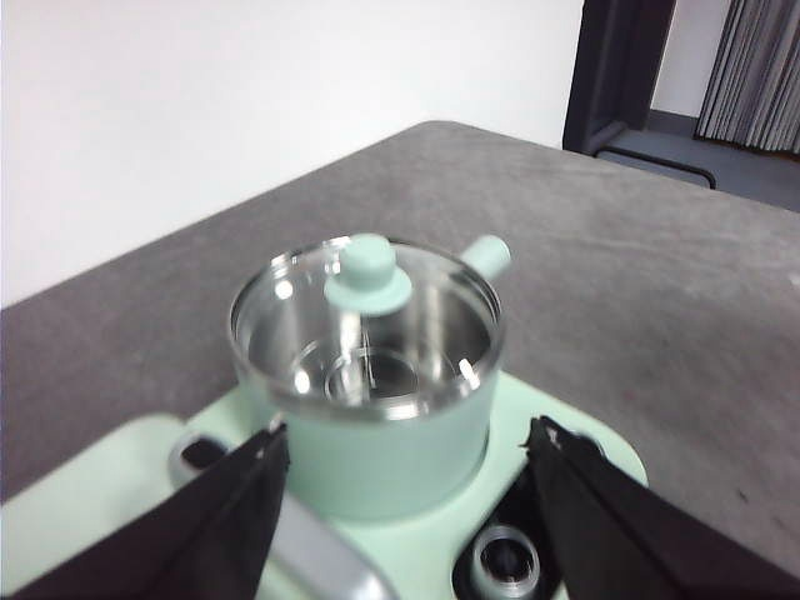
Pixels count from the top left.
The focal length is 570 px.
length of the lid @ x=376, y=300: 0.15 metres
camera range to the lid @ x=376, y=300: 0.31 metres
